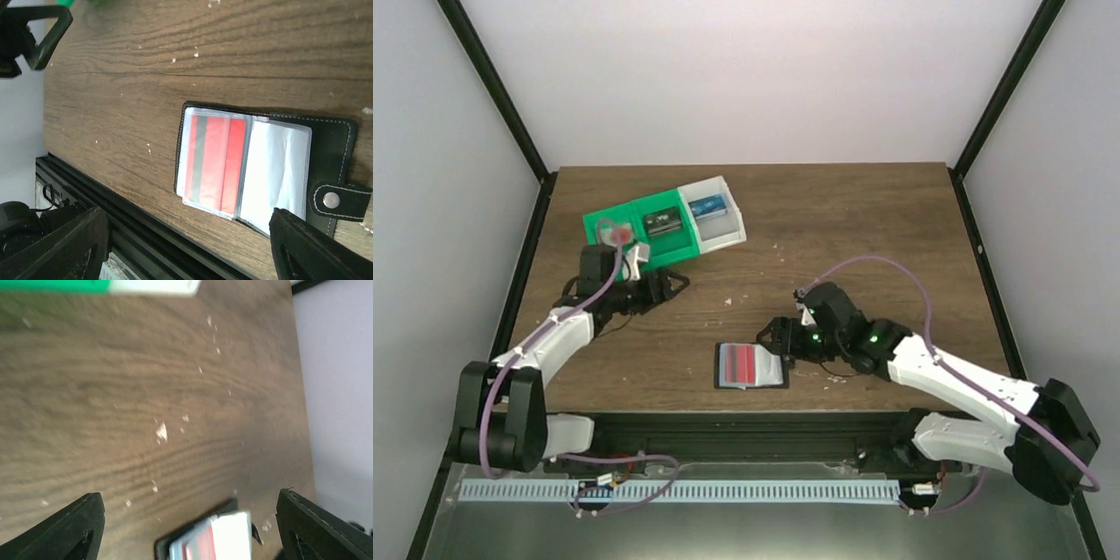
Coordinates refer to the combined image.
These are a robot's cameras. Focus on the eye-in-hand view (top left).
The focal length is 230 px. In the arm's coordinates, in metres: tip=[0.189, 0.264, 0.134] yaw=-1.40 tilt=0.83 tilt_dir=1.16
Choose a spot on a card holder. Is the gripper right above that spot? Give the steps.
Card holder: pixel (332, 146)
Where the gripper would land: (283, 182)
Offset right in the picture ≈ 0.030 m
Offset up in the picture ≈ 0.029 m
Picture right, in the arm's axes = (cos(yaw), sin(yaw)) = (cos(-1.40), sin(-1.40)) = (0.170, -0.985)
Picture up, in the arm's axes = (-sin(yaw), cos(yaw)) = (0.985, 0.170)
Move = offset right × picture right + offset up × picture up = 0.030 × (0.170, -0.985) + 0.029 × (0.985, 0.170) = (0.034, -0.025) m
Goal = tip + move = (0.189, 0.264) + (0.034, -0.025) = (0.223, 0.239) m
Distance to move = √(0.034² + (-0.025)²) = 0.042 m
Lined up (within 0.02 m)? 0.042 ≥ 0.02, so no
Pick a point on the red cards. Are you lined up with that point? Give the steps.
Red cards: pixel (216, 163)
Where the gripper would land: (283, 182)
Offset right in the picture ≈ -0.059 m
Offset up in the picture ≈ 0.011 m
Picture right, in the arm's axes = (cos(yaw), sin(yaw)) = (cos(-1.40), sin(-1.40)) = (0.170, -0.985)
Picture up, in the arm's axes = (-sin(yaw), cos(yaw)) = (0.985, 0.170)
Move = offset right × picture right + offset up × picture up = -0.059 × (0.170, -0.985) + 0.011 × (0.985, 0.170) = (0.001, 0.060) m
Goal = tip + move = (0.189, 0.264) + (0.001, 0.060) = (0.190, 0.324) m
Distance to move = √(0.001² + 0.060²) = 0.060 m
Lined up (within 0.02 m)? 0.060 ≥ 0.02, so no
